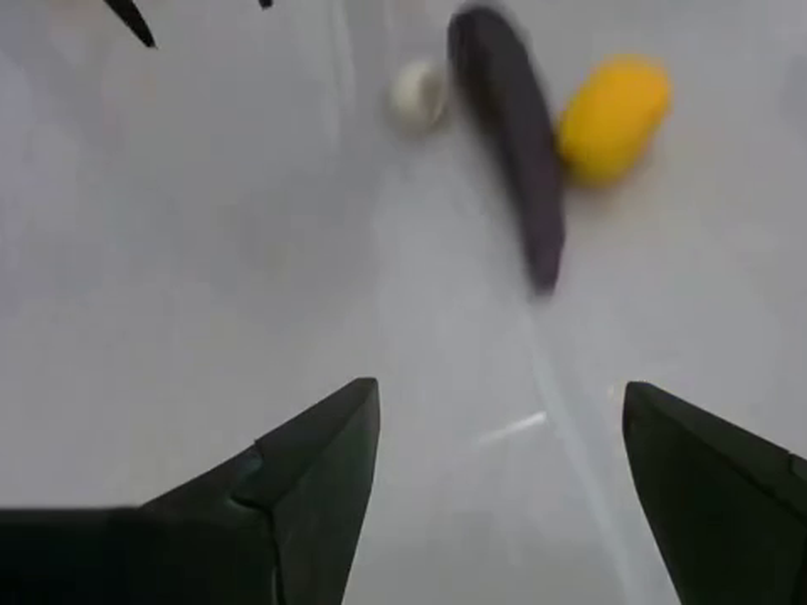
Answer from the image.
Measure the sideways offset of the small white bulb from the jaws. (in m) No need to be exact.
left by 0.03m
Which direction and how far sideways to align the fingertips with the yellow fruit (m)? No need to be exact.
right by 0.07m
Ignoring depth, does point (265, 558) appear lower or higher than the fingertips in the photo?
lower
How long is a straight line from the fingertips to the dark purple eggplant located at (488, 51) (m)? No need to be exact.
about 0.22m
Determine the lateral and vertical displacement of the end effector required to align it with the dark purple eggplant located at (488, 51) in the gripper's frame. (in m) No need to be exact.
right by 0.01m and up by 0.08m
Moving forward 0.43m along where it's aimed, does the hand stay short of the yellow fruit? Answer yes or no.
no
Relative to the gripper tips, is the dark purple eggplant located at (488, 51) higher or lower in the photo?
higher
